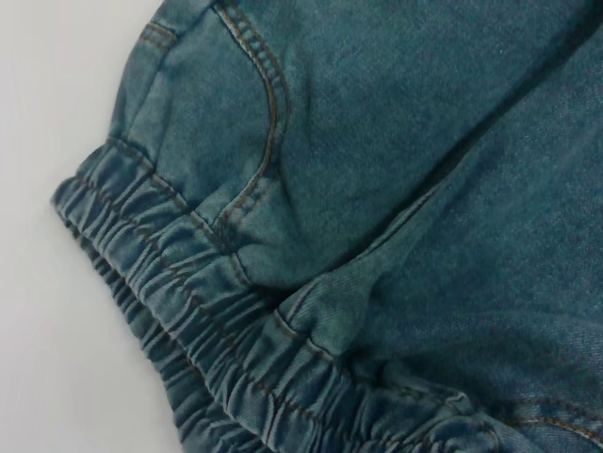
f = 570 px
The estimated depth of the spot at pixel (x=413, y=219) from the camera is twenty-four centimetres.
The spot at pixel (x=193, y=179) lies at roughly twenty-six centimetres from the camera.
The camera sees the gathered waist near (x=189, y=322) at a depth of twenty-four centimetres.
